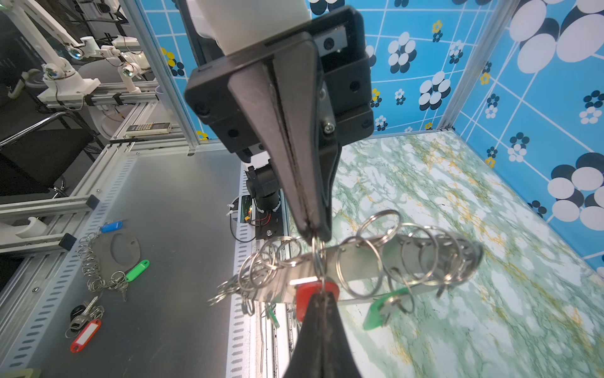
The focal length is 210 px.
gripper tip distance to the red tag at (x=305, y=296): 0.9 cm
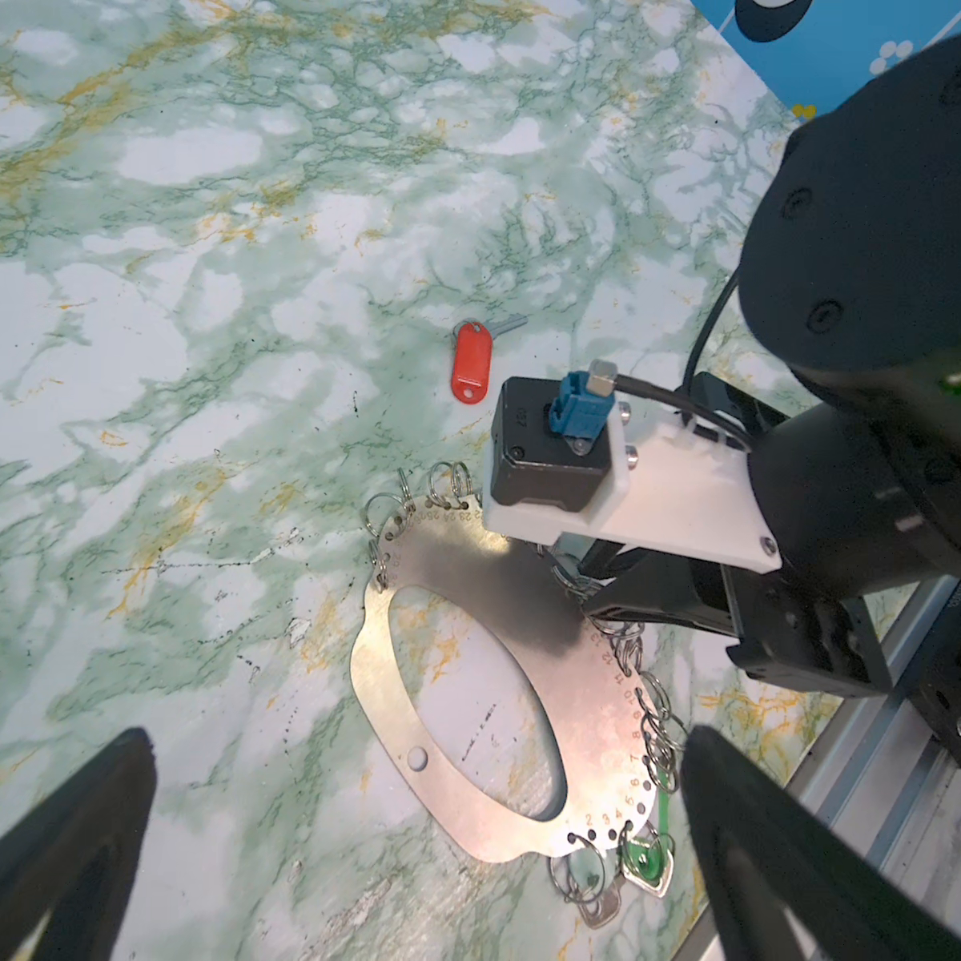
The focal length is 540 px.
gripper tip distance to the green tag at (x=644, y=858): 22.3 cm
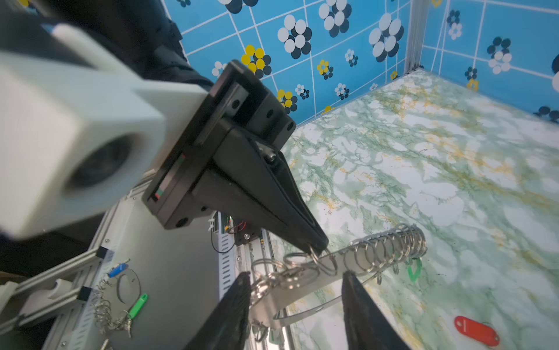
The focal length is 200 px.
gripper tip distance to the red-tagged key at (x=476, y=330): 36.3 cm
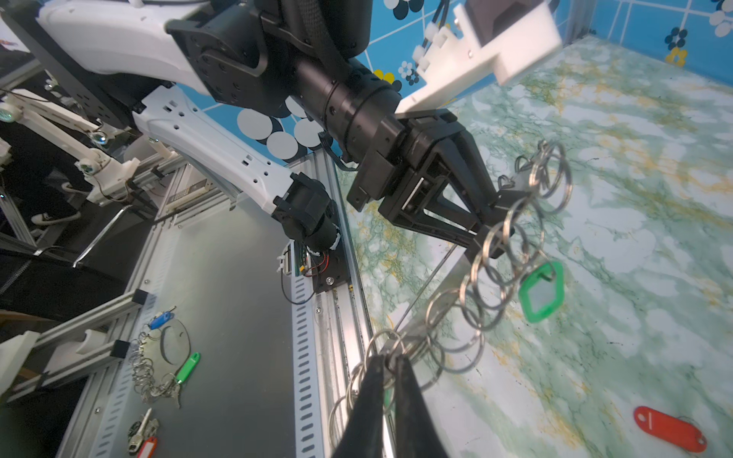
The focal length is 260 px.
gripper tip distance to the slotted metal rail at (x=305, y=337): 37.7 cm
